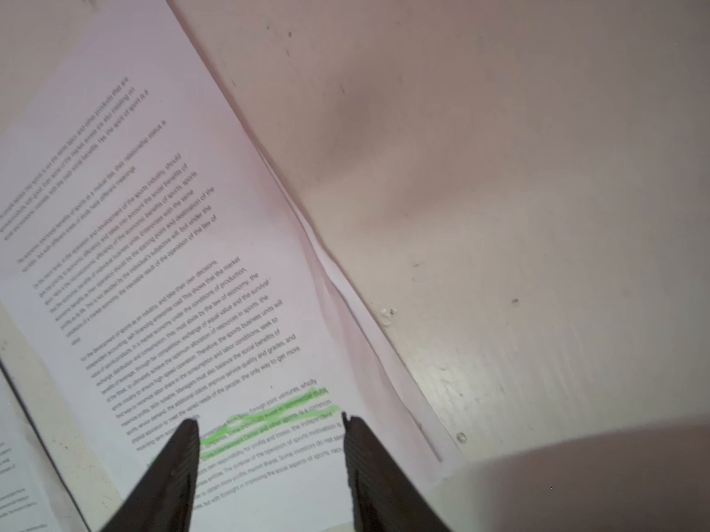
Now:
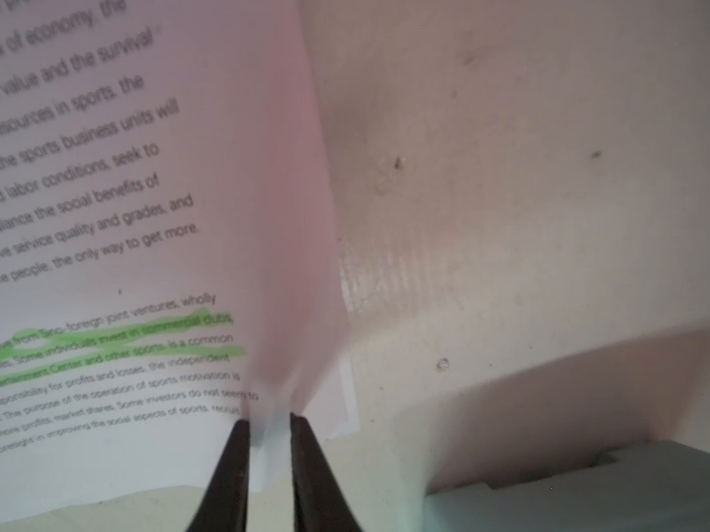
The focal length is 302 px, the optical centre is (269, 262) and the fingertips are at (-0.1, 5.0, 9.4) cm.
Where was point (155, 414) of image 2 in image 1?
[300, 461]
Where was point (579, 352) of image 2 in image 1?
[578, 437]
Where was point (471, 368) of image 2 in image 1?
[487, 442]
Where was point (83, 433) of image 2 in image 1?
[264, 481]
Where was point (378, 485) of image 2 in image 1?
out of view
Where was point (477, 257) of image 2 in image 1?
[458, 361]
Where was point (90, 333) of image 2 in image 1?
[260, 413]
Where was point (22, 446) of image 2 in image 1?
[233, 492]
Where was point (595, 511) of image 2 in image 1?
out of view
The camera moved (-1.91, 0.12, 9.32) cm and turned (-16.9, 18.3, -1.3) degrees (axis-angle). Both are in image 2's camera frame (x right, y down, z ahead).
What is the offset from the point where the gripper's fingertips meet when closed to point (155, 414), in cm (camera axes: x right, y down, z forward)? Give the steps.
Match in image 1: (300, 461)
Lens distortion: small, but non-square pixels can throw off triangulation
Estimated depth ≈ 10.9 cm
Right of the camera ≈ -4.1 cm
Down from the camera ≈ 5.1 cm
Offset = (right, down, depth) - fingertips = (-4.1, 5.1, 10.9) - (-0.1, 5.0, 9.4) = (-4.0, 0.1, 1.5) cm
Between the fingers? maybe
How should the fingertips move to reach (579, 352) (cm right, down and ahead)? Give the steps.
Match in image 1: (578, 437)
Lens distortion: small
With the camera's turn undone = (578, 437) rotated by (16.9, -18.3, 1.3) degrees = (405, 314)
Disparity in x = 405 - 579 = -174 px
Pixels from centre = 405 - 269 = 136 px
Depth = (focal length * move right - pixels from centre * move ahead) / disparity = (302 * (-1.91) - 136 * 9.32) / (-174) = (-576.82 - 1267.52) / (-174) = -1844.34 / (-174) = 10.6 cm
Right of the camera ≈ 10.9 cm
Down from the camera ≈ 2.9 cm
Offset = (right, down, depth) - fingertips = (10.9, 2.9, 10.6) - (-0.1, 5.0, 9.4) = (11.0, -2.1, 1.2) cm
Between the fingers? no
